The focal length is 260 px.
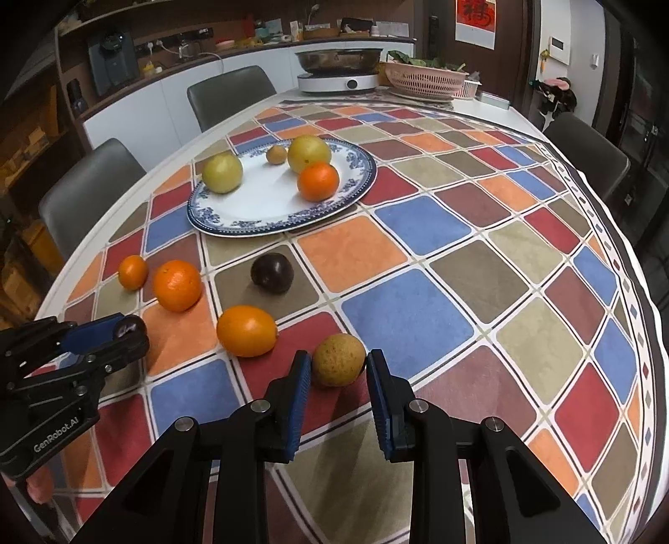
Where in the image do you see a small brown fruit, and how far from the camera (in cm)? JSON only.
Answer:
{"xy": [338, 359], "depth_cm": 11.5}

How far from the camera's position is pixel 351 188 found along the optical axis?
237mm

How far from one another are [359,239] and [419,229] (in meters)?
0.054

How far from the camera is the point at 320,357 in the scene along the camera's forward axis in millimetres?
117

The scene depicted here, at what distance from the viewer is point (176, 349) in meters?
0.157

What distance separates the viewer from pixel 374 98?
0.540 metres

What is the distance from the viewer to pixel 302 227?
222 mm

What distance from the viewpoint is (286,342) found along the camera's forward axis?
0.519ft

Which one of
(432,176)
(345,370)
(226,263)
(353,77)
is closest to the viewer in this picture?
(345,370)

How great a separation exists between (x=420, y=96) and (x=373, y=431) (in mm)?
728

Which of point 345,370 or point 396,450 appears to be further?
point 345,370

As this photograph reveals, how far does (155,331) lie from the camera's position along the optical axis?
16.7 cm

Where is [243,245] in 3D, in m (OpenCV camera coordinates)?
(-0.084, -0.038, 0.215)

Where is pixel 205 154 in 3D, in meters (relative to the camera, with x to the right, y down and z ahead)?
(-0.239, -0.240, 0.375)

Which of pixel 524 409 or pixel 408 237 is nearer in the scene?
pixel 524 409

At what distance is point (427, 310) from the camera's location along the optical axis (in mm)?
166

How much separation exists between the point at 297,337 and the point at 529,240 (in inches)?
9.22

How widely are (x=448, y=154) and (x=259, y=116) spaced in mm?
442
